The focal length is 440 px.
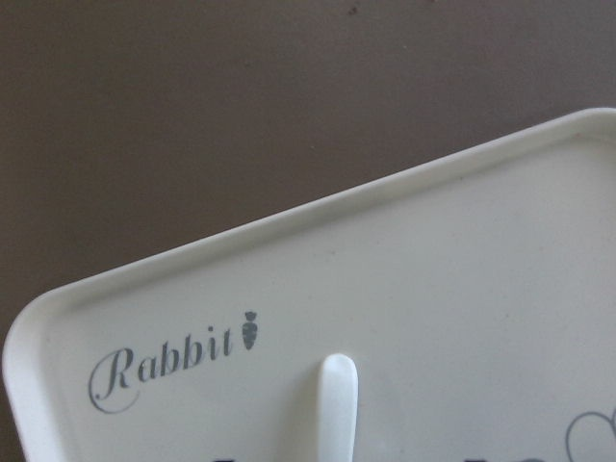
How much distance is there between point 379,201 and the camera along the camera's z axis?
199 millimetres

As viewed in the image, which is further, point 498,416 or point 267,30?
point 267,30

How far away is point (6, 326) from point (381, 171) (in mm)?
196

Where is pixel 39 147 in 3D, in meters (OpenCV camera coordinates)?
(-0.133, -0.040, 0.219)

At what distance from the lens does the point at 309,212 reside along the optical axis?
199mm

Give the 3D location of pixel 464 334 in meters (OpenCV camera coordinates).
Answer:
(0.068, 0.046, 0.194)

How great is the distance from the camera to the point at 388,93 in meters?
0.205

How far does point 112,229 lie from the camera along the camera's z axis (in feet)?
0.701

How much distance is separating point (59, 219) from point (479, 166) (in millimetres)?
199

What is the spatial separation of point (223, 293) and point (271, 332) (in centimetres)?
2.9

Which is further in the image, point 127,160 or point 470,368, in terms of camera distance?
point 127,160

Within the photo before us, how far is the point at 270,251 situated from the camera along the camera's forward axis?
204mm

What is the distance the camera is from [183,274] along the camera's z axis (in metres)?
0.207

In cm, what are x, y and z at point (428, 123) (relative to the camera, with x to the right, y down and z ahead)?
(5.4, -4.8, 20.2)

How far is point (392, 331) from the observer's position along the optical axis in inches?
7.76

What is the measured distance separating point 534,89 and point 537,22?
0.100 ft

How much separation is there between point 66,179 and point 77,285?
54mm

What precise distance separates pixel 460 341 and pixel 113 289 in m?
0.159

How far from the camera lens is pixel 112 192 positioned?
215 mm

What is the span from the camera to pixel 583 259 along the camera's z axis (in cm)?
19.1
